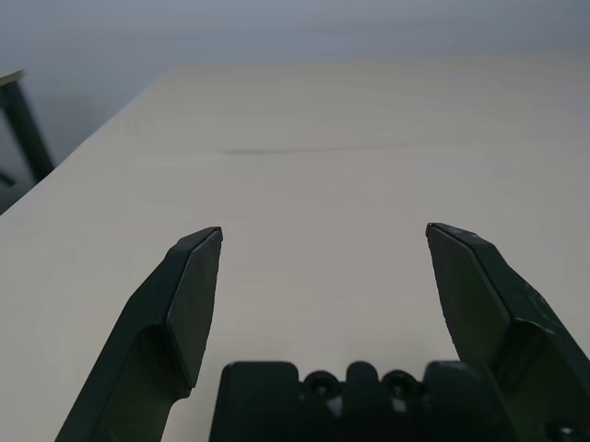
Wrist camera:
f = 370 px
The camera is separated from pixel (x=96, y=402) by 6cm.
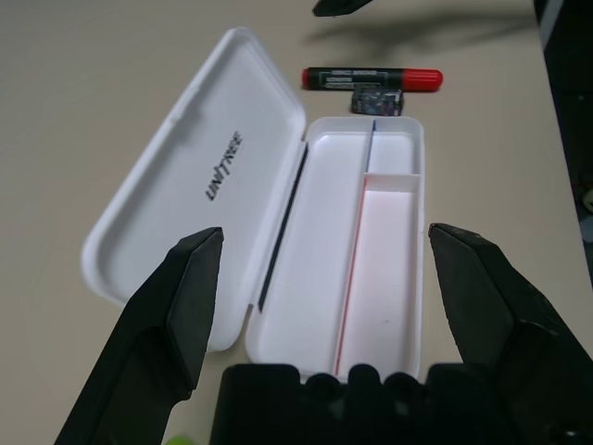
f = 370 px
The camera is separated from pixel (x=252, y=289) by 20cm.
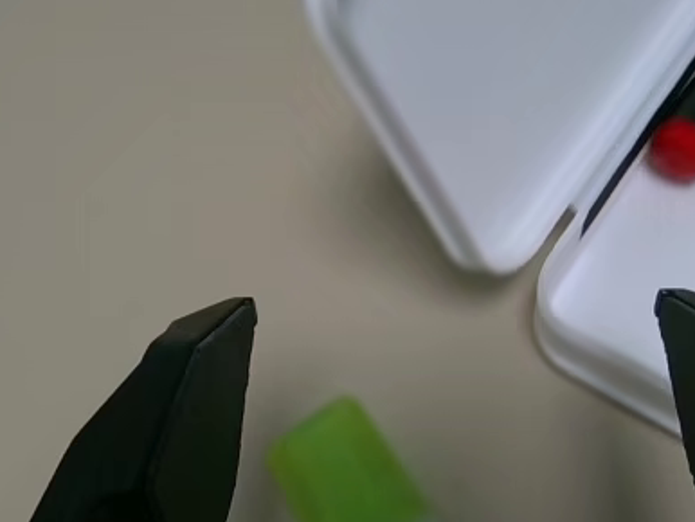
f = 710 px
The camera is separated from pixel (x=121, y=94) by 24cm.
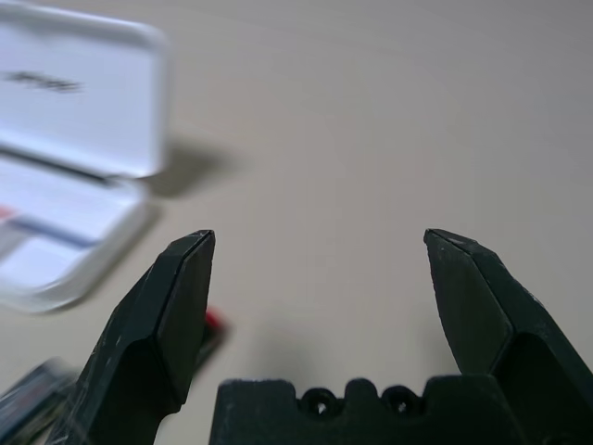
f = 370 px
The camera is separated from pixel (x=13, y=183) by 23cm.
